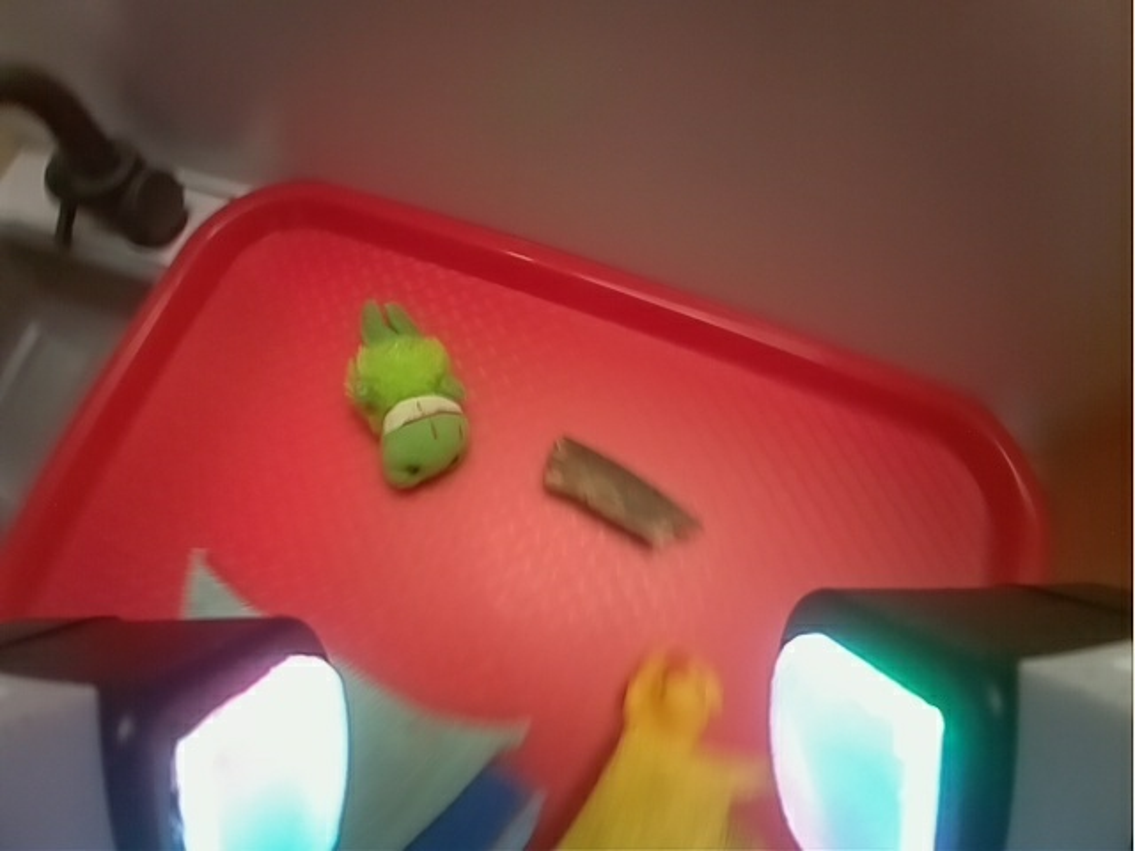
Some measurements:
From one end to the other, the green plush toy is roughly 7.8 centimetres.
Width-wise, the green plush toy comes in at 4.0 centimetres.
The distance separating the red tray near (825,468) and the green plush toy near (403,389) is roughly 18.2 centimetres.
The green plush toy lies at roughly 22.9 centimetres from the camera.
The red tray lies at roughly 25.1 centimetres from the camera.
